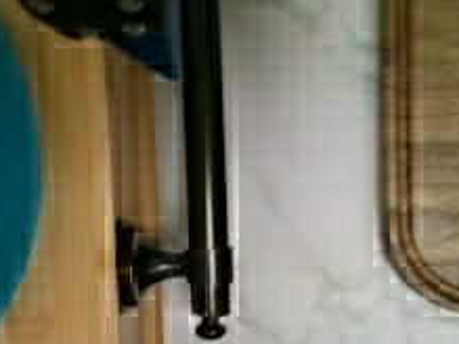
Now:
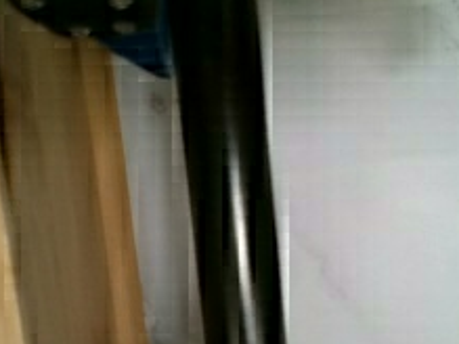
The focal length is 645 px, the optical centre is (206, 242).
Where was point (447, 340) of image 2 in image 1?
[335, 239]
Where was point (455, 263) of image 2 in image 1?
[342, 193]
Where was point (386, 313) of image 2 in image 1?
[301, 221]
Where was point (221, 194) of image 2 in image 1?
[198, 122]
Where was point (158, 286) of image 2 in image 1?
[168, 197]
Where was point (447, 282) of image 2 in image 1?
[336, 204]
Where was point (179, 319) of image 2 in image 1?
[179, 218]
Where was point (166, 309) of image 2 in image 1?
[172, 211]
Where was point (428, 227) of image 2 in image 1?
[327, 171]
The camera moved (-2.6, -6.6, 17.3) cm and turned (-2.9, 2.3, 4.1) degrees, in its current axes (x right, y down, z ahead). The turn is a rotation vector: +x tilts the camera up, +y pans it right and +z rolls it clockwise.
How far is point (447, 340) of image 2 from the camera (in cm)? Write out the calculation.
Match in image 1: (335, 239)
Lens distortion: small
Without the rotation = (335, 239) rotated by (2.9, -2.3, -4.1) degrees = (307, 198)
Shift in y = 198 − 340 = -142 px
Pixels from centre = 198 − 242 = -44 px
Depth = (focal length × move down − pixels from centre × move ahead) / shift = (645 × (-6.6) − (-44) × 17.3) / (-142) = (-4257 − (-761.2)) / (-142) = -3495.8 / (-142) = 24.6 cm
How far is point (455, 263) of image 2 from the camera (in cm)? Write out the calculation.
Match in image 1: (342, 193)
Lens distortion: small
Without the rotation = (342, 193) rotated by (2.9, -2.3, -4.1) degrees = (311, 152)
Shift in x = 311 − 455 = -144 px
Pixels from centre = 311 − 206 = 105 px
Depth = (focal length × move right − pixels from centre × move ahead) / shift = (645 × (-2.6) − 105 × 17.3) / (-144) = (-1677 − 1816.5) / (-144) = -3493.5 / (-144) = 24.3 cm
